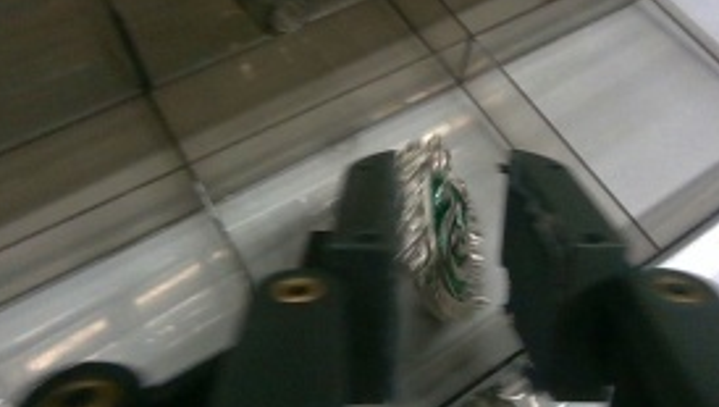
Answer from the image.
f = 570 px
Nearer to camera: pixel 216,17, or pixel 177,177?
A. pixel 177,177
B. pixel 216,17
B. pixel 216,17

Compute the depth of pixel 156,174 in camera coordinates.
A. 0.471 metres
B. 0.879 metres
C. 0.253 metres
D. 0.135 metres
D. 0.135 metres

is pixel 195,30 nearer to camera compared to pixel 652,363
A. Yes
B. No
B. No

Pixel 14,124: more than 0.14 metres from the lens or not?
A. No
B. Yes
A. No

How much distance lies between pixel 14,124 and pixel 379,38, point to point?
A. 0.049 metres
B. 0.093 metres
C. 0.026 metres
B. 0.093 metres

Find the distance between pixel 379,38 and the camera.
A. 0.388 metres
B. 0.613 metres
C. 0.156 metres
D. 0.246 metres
C. 0.156 metres

